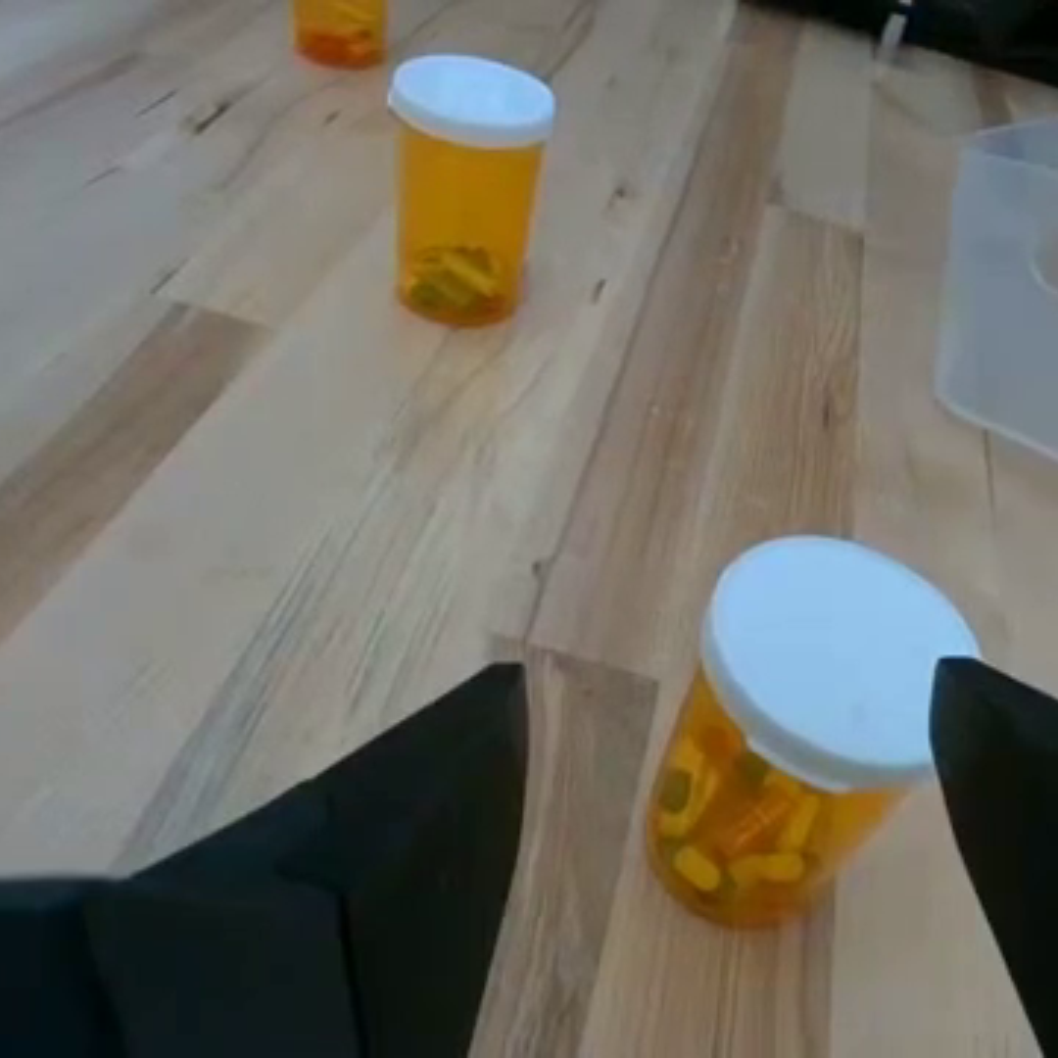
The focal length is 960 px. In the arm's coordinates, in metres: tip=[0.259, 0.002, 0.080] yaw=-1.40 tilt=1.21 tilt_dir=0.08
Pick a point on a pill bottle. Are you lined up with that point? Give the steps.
Pill bottle: at (800, 750)
Where the gripper would land, going straight down: (590, 1025)
Offset right in the picture ≈ 0.019 m
Offset up in the picture ≈ 0.015 m
Picture right, in the arm's axes = (cos(yaw), sin(yaw)) = (cos(-1.40), sin(-1.40)) = (0.170, -0.985)
Picture up, in the arm's axes = (-sin(yaw), cos(yaw)) = (0.985, 0.170)
Move = offset right · picture right + offset up · picture up = 0.019 · (0.170, -0.985) + 0.015 · (0.985, 0.170) = (0.018, -0.016) m
Goal = tip + move = (0.259, 0.002) + (0.018, -0.016) = (0.277, -0.014) m
Distance to move = √(0.018² + (-0.016)²) = 0.024 m
Lined up (within 0.02 m)? 0.024 ≥ 0.02, so no
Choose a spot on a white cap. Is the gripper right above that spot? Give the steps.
White cap: at (833, 630)
Where the gripper would land, going straight down: (590, 1025)
Offset right in the picture ≈ 0.025 m
Offset up in the picture ≈ 0.036 m
Picture right, in the arm's axes = (cos(yaw), sin(yaw)) = (cos(-1.40), sin(-1.40)) = (0.170, -0.985)
Picture up, in the arm's axes = (-sin(yaw), cos(yaw)) = (0.985, 0.170)
Move = offset right · picture right + offset up · picture up = 0.025 · (0.170, -0.985) + 0.036 · (0.985, 0.170) = (0.040, -0.019) m
Goal = tip + move = (0.259, 0.002) + (0.040, -0.019) = (0.299, -0.017) m
Distance to move = √(0.040² + (-0.019)²) = 0.044 m
Lined up (within 0.02 m)? 0.044 ≥ 0.02, so no
